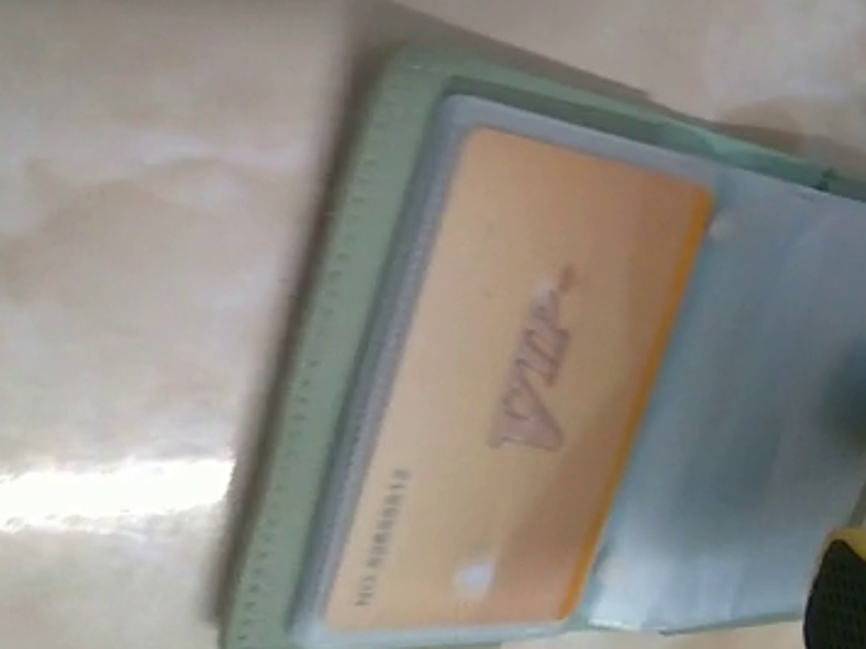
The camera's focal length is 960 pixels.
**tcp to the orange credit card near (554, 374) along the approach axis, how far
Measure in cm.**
6.6

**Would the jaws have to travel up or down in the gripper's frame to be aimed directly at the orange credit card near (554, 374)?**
down

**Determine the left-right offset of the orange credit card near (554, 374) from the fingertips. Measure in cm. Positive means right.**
2.9

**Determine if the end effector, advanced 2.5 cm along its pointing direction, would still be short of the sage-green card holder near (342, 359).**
Yep.

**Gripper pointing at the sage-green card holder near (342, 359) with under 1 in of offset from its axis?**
Yep.

